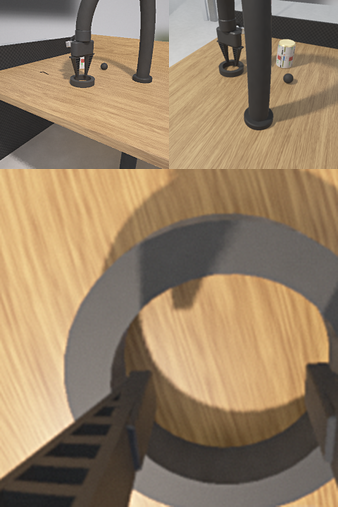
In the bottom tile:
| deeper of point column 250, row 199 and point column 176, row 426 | point column 176, row 426 |
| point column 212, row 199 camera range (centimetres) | 14 |
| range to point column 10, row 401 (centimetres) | 17 |
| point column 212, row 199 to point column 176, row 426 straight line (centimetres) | 9 |
